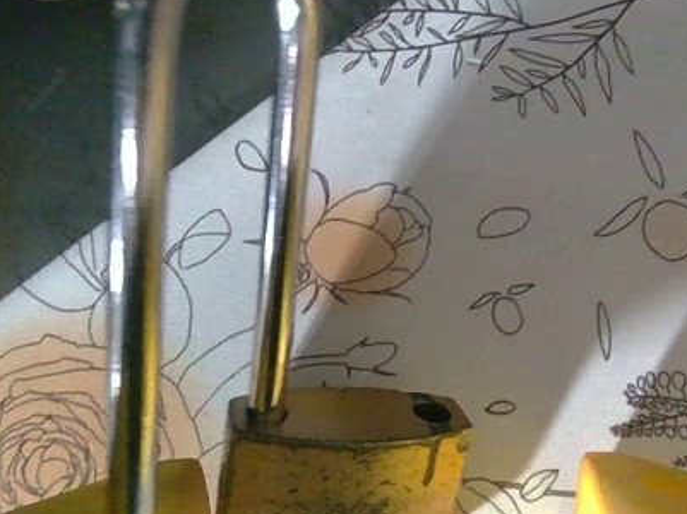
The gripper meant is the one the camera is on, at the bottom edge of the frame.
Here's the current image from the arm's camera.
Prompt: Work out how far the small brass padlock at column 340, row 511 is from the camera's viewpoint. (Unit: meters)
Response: About 0.085 meters from the camera.

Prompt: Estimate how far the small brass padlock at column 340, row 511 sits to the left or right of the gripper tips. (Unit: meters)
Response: Approximately 0.007 meters to the left.

